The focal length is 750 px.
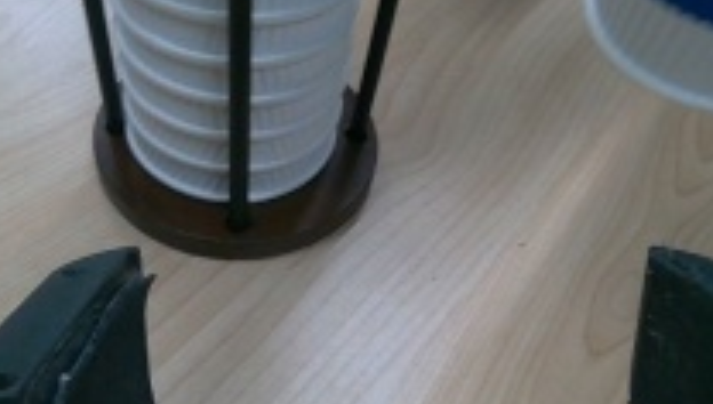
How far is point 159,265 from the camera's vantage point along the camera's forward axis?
9.95 inches

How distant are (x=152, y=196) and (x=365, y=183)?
0.078m

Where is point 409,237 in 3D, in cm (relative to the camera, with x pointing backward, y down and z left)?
(-27.9, 1.4, -1.9)

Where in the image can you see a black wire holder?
[238, 101]

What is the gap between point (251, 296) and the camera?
250 mm

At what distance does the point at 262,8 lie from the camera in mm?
204

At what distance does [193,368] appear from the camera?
9.03 inches

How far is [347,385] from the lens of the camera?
23.4cm

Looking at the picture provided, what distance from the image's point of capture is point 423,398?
23.5 cm

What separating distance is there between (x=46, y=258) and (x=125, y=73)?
0.224 ft

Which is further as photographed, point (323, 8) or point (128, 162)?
point (128, 162)

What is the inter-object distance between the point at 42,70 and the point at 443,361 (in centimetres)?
20.3

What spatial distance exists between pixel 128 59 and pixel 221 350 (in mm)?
96

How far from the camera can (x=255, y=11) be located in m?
0.204

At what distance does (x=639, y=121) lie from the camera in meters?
0.345

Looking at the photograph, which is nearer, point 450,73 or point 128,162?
point 128,162

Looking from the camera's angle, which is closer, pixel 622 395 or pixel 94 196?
pixel 622 395

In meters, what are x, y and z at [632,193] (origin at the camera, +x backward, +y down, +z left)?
(-0.313, -0.003, -0.113)
